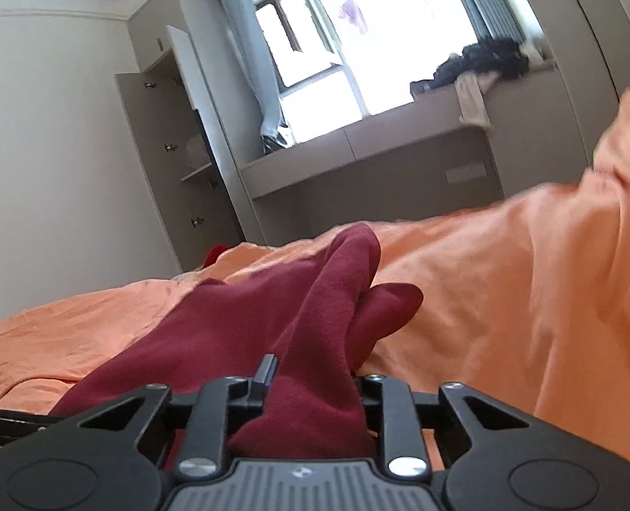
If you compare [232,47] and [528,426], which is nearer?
[528,426]

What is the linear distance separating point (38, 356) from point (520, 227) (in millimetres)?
823

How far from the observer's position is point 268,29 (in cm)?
224.7

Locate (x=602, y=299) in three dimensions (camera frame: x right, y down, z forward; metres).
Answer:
(0.207, 0.027, 0.195)

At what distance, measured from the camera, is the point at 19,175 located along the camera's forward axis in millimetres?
1373

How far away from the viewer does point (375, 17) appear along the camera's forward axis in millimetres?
2094

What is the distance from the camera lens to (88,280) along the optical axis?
65.06 inches

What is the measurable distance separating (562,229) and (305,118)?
243.0cm

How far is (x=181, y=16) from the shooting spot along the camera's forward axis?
1.90 m

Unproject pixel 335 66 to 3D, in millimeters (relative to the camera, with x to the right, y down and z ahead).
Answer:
(147, -1320, 2248)

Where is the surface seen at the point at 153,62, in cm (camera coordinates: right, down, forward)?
(-111.2, -138.3, 207.8)

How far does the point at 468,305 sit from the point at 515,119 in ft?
5.03

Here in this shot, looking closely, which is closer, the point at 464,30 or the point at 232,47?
the point at 464,30

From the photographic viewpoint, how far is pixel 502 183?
150.6cm

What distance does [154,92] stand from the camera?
2.20 metres

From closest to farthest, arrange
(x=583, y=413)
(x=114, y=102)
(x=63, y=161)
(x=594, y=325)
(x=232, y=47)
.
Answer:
(x=583, y=413)
(x=594, y=325)
(x=63, y=161)
(x=114, y=102)
(x=232, y=47)

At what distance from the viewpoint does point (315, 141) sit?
6.069ft

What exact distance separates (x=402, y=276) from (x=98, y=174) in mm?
2047

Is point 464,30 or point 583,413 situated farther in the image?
point 464,30

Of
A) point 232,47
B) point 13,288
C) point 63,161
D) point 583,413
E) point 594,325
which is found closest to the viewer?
point 583,413

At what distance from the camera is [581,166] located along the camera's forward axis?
1.31 meters

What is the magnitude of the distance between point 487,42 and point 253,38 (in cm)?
157.8

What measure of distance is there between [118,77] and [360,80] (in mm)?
1672
